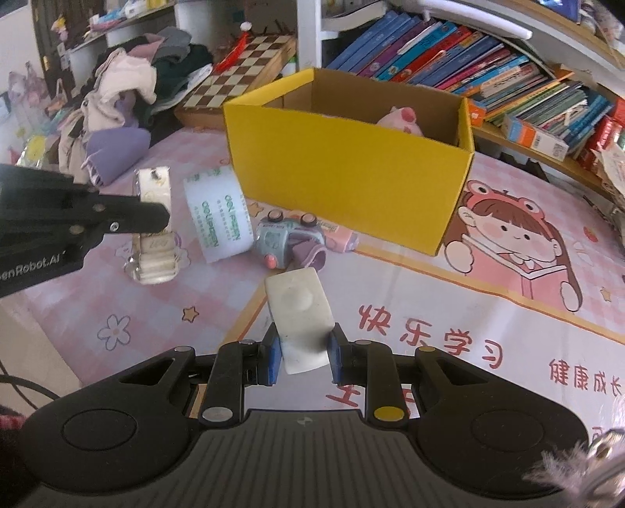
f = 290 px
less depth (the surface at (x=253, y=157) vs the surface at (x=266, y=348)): surface at (x=266, y=348)
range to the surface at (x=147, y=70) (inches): 17
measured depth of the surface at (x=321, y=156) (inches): 10
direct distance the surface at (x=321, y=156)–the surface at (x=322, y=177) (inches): 1
